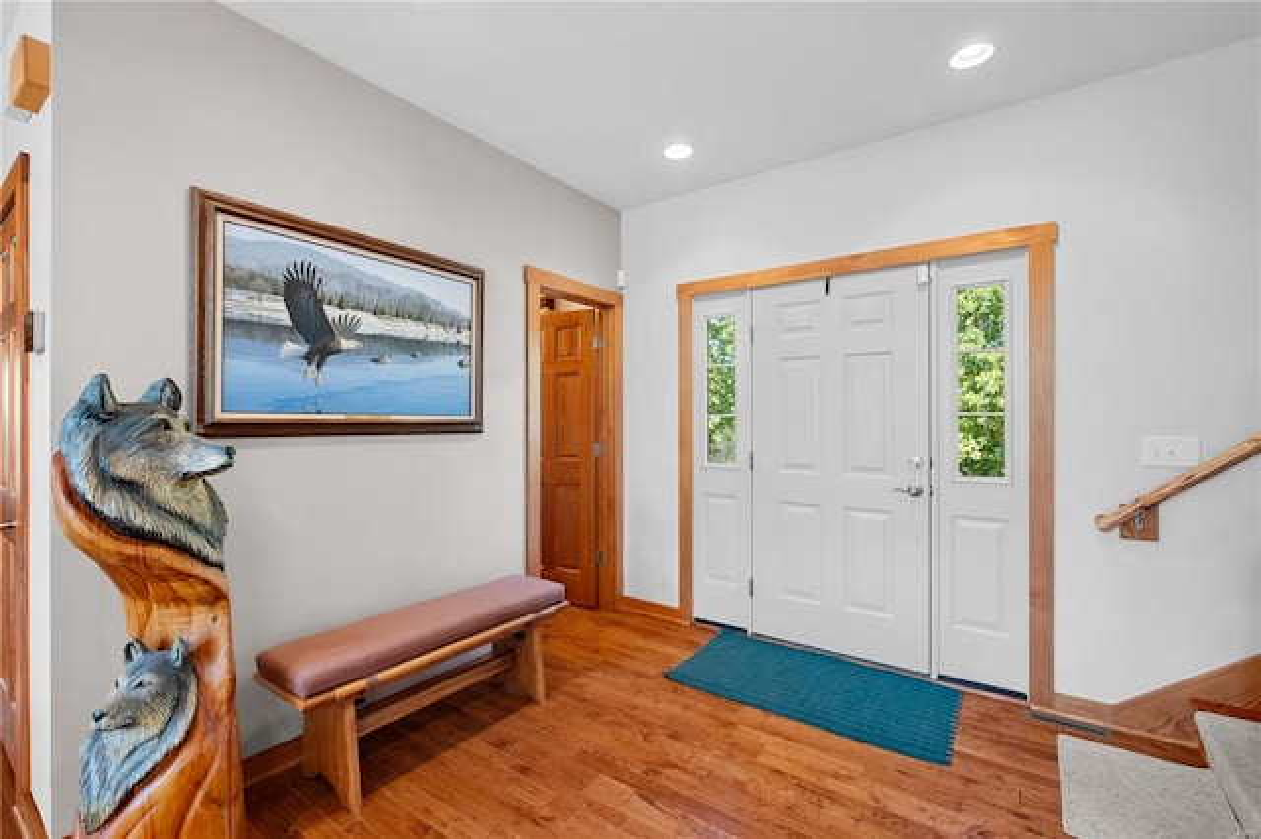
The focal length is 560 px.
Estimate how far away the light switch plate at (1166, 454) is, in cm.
225.8
